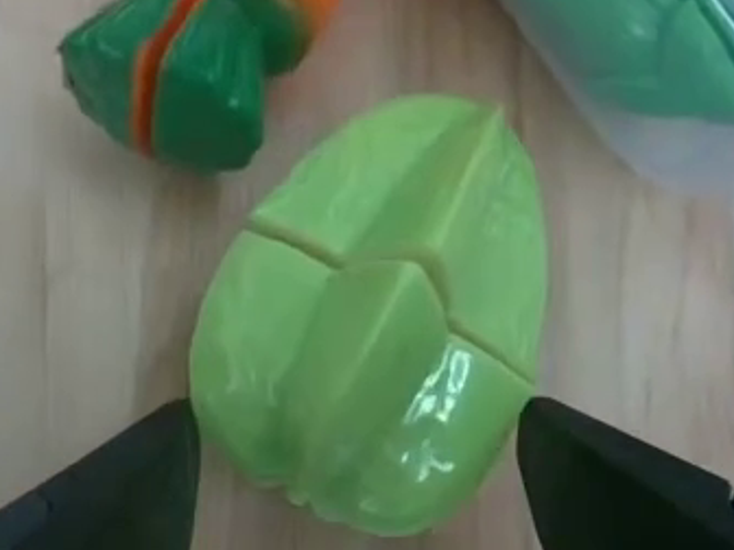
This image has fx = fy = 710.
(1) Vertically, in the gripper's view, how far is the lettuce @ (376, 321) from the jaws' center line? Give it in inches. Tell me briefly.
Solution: Around 0.8 inches up, I think.
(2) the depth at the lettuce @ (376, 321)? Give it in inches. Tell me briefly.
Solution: Maybe 3.8 inches.
